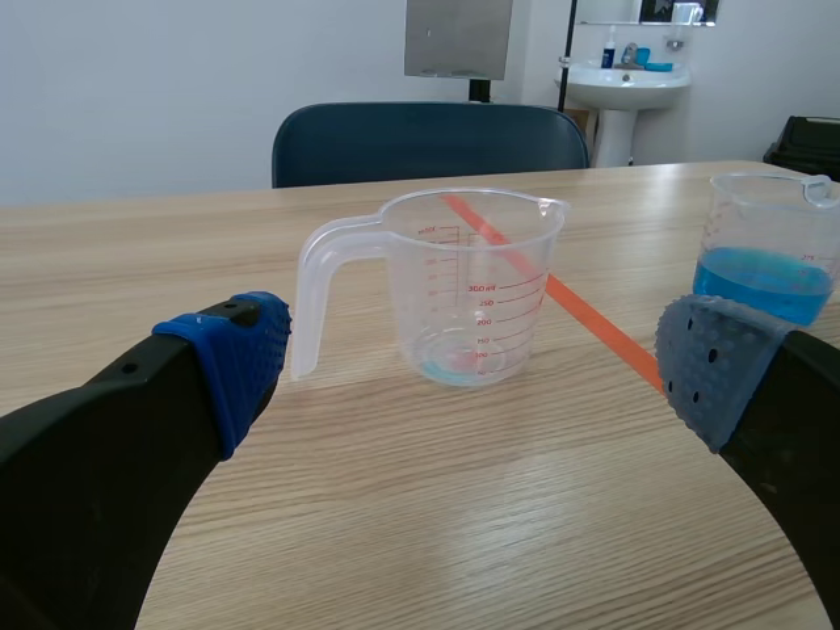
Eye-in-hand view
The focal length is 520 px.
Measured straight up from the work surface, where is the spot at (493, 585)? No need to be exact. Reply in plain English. The spot at (493, 585) is 0in above the work surface.
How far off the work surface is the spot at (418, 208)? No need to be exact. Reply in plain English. The spot at (418, 208) is 3in above the work surface.
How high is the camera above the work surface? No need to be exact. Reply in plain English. The lens's height over the work surface is 7in.
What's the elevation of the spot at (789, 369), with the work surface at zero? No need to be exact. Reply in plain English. Relative to the work surface, the height of the spot at (789, 369) is 5in.
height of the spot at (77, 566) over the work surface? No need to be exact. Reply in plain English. Measured up from the work surface, the spot at (77, 566) is at 4in.
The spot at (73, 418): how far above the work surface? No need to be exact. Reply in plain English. The spot at (73, 418) is 5in above the work surface.
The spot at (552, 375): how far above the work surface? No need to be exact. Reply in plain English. Measured up from the work surface, the spot at (552, 375) is at 0in.
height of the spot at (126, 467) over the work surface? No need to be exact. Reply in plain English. The spot at (126, 467) is 5in above the work surface.
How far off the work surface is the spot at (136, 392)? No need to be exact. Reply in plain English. Relative to the work surface, the height of the spot at (136, 392) is 5in.
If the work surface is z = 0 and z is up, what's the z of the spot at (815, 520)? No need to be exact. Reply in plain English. Measured up from the work surface, the spot at (815, 520) is at 4in.
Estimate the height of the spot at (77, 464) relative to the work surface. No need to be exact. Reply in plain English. The spot at (77, 464) is 5in above the work surface.
